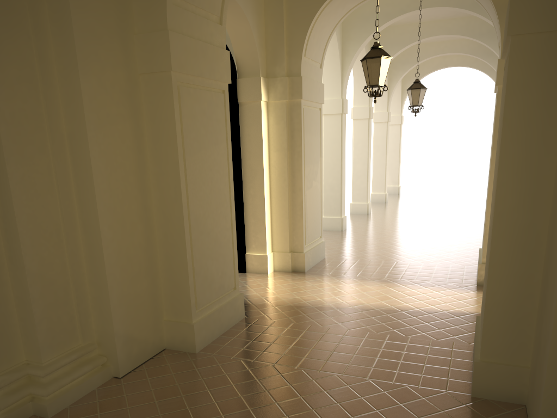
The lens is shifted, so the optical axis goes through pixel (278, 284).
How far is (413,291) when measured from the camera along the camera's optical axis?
893 centimetres

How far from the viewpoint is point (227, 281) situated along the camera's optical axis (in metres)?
7.28

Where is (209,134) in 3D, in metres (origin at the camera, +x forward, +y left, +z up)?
(6.48, 0.94, 2.04)

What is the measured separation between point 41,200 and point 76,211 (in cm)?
46

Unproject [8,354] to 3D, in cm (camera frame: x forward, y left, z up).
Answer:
(508, 288, -74)

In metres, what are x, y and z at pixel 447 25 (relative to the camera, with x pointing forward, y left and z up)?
(16.03, -5.69, 8.74)

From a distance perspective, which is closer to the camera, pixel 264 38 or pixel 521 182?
pixel 521 182

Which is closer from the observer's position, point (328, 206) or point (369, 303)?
point (369, 303)

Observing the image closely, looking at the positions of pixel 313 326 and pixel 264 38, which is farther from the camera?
pixel 264 38

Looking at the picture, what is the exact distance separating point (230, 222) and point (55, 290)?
280 centimetres

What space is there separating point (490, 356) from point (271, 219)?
626cm

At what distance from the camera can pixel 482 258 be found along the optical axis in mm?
9068

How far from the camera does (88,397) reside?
544 cm

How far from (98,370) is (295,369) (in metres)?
2.40

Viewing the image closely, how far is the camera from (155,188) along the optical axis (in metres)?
6.11

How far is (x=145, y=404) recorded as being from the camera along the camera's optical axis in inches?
207

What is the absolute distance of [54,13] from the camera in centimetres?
482

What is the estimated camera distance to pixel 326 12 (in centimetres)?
928

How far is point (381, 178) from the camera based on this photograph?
71.9 feet

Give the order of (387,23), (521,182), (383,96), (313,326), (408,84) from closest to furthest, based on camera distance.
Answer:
(521,182) → (313,326) → (387,23) → (383,96) → (408,84)

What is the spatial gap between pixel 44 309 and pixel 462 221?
47.5 feet

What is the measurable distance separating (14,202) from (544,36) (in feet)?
16.9

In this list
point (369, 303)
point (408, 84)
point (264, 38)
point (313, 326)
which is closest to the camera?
point (313, 326)
